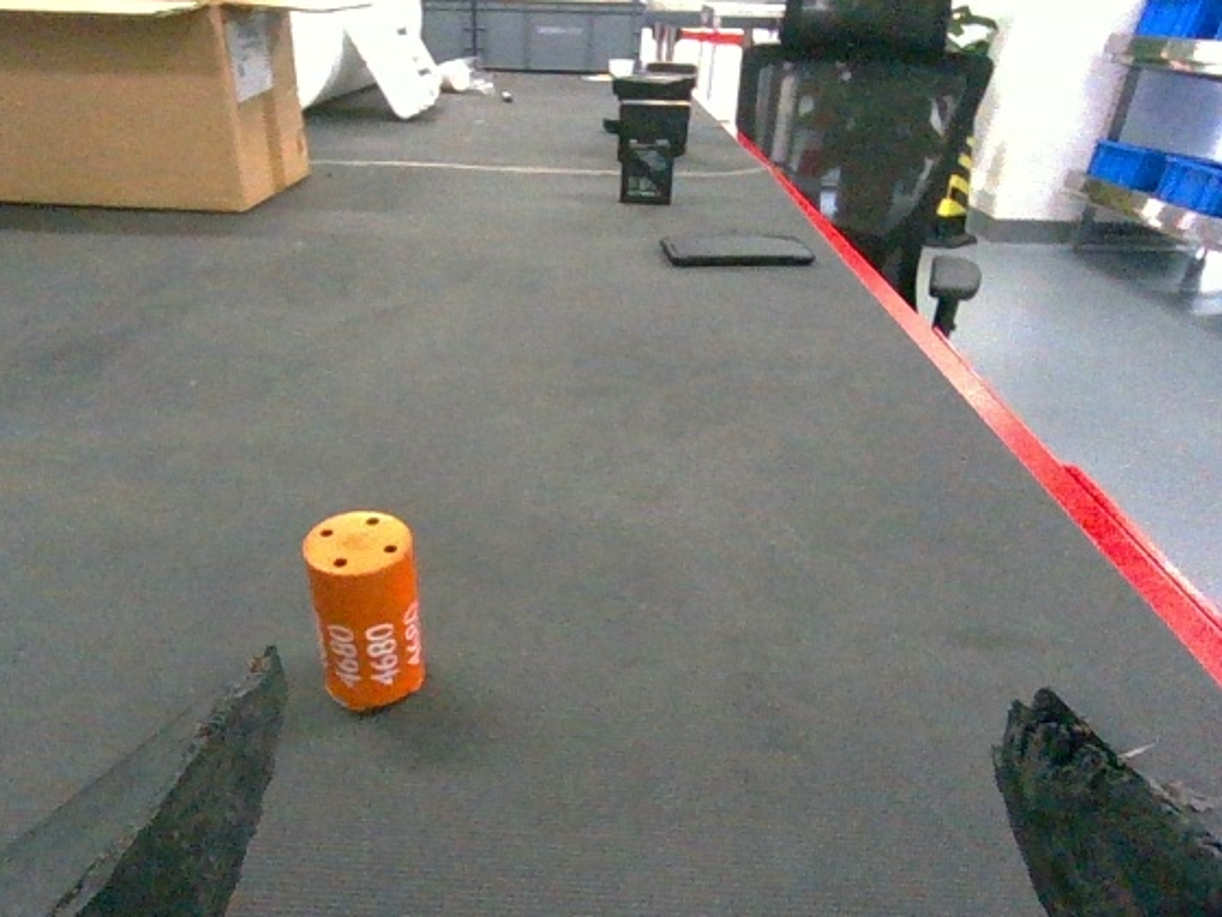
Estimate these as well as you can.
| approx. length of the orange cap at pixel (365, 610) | 3.5 in |
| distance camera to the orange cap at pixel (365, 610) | 14.2 in |
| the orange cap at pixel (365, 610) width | 1.7 in |
